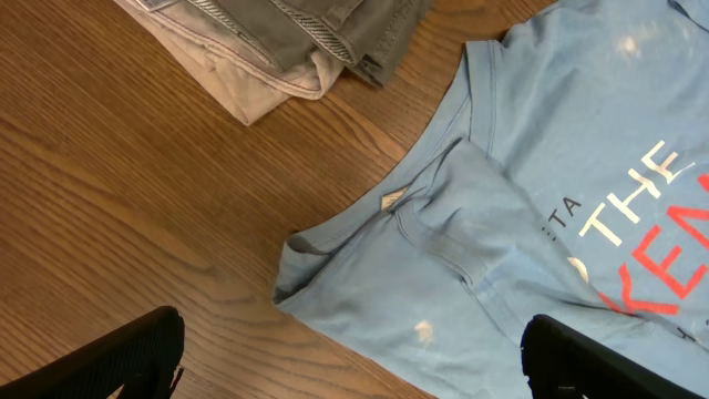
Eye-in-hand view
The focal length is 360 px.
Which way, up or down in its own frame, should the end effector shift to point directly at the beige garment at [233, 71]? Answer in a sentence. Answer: Go up.
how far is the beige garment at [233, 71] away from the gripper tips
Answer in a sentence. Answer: I'd put it at 21.2 centimeters.
